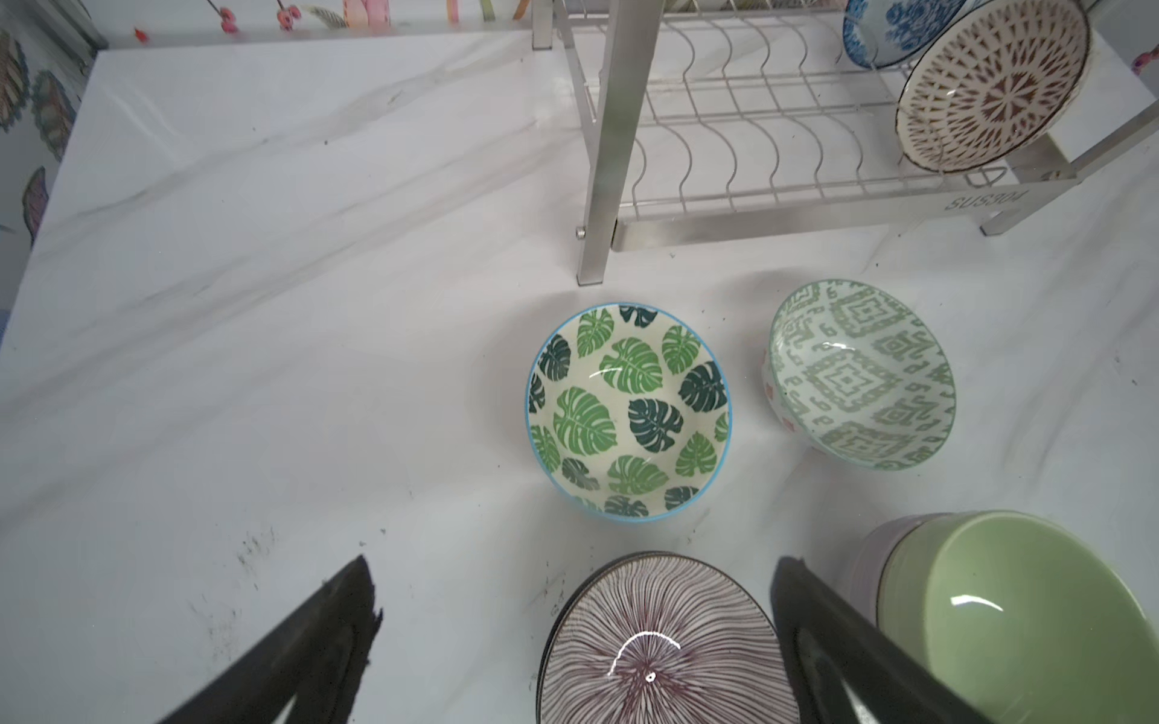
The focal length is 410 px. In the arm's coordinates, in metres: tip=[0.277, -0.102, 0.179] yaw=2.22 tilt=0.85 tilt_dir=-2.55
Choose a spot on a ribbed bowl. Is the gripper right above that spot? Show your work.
Ribbed bowl: at (658, 640)
Spot straight below the gripper: (551, 551)
Error right in the picture ≈ 0.057 m
Error up in the picture ≈ -0.041 m
Picture right, in the arm's axes = (cos(yaw), sin(yaw)) = (cos(2.22), sin(2.22)) = (-0.605, 0.797)
Picture up, in the arm's axes = (-sin(yaw), cos(yaw)) = (-0.797, -0.605)
Move = error right × picture right + error up × picture up = 0.057 × (-0.605, 0.797) + (-0.041) × (-0.797, -0.605) = (-0.002, 0.070) m
New position = tip + move = (0.277, -0.102) + (-0.002, 0.070) = (0.275, -0.032) m
Distance to move = √((-0.002)² + 0.070²) = 0.070 m
Lined up (within 0.02 m)? 0.070 ≥ 0.02, so no
